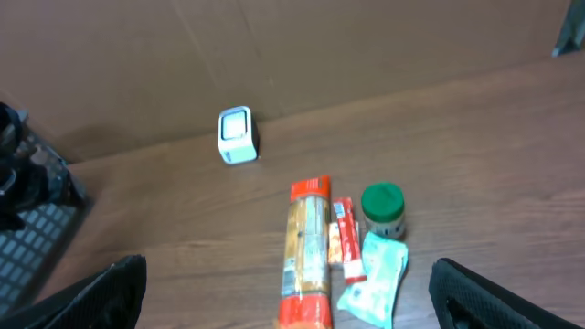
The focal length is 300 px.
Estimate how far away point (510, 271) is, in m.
0.417
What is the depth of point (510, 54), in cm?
68.6
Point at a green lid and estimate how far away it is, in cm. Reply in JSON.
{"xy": [382, 197], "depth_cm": 46.8}
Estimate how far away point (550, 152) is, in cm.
52.4
